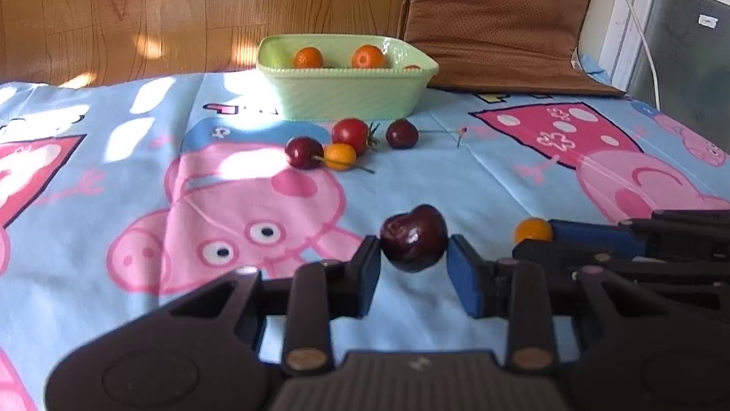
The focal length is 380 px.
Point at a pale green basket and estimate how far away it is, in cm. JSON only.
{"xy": [337, 91], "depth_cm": 32.7}
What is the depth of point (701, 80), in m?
0.576
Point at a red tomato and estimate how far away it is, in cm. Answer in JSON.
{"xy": [351, 130], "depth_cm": 28.8}
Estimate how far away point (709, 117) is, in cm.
57.3
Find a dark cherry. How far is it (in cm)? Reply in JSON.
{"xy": [414, 239], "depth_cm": 14.3}
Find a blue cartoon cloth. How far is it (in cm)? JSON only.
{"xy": [141, 191], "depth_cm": 21.4}
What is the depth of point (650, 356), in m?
0.054
